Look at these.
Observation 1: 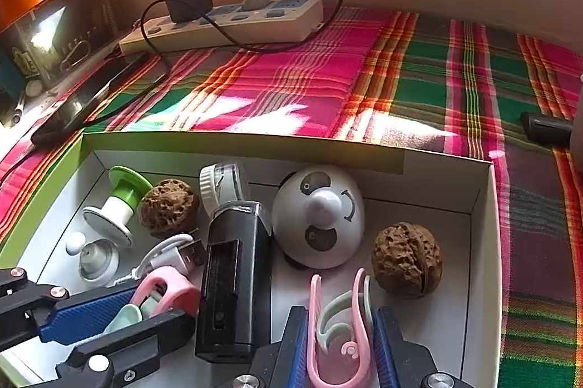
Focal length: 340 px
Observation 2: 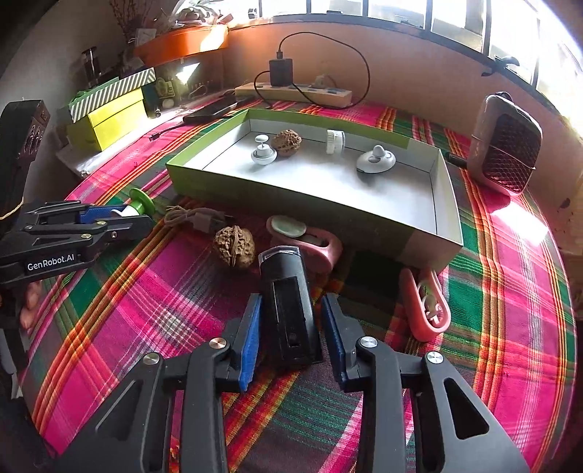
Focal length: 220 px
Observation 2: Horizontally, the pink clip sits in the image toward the right.
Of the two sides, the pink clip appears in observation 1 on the left.
